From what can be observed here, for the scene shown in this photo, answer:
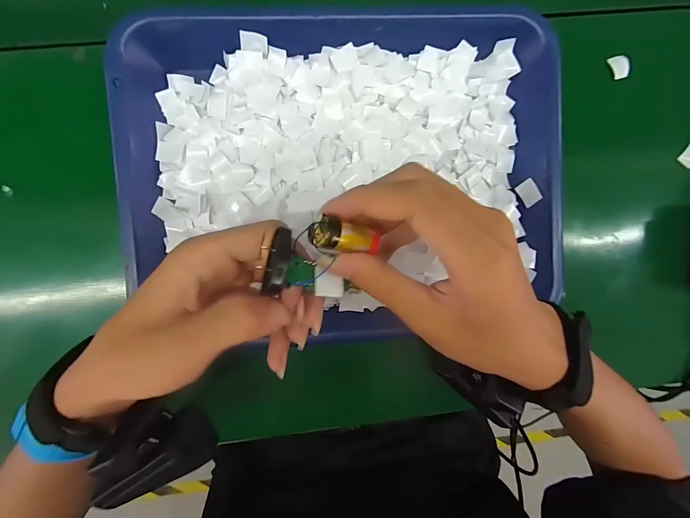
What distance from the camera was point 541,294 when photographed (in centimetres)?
27.3

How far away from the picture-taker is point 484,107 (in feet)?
0.899

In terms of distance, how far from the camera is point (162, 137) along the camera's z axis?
26.8cm

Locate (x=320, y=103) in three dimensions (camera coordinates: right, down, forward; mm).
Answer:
(-19, -126, 273)

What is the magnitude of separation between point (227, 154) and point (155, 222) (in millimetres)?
76

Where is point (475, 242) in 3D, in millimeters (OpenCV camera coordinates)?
(53, -7, 135)

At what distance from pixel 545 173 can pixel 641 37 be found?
385 mm

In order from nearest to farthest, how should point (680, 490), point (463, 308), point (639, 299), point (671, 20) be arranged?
point (463, 308), point (680, 490), point (639, 299), point (671, 20)

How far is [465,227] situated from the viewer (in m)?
0.137

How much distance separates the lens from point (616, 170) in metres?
0.499

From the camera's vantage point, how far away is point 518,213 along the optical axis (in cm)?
28.1

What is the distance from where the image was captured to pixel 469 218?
0.140 m

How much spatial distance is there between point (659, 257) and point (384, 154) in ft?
1.017

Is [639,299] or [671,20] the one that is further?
[671,20]

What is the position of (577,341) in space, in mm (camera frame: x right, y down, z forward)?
(133, 47, 189)

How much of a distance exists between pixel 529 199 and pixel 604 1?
315mm

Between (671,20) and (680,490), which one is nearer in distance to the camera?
(680,490)

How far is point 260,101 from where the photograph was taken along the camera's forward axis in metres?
0.267

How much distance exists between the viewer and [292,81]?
0.269 metres

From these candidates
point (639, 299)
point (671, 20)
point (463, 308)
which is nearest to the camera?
point (463, 308)

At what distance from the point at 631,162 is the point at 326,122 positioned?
480 millimetres

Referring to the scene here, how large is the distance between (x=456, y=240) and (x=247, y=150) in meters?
0.198
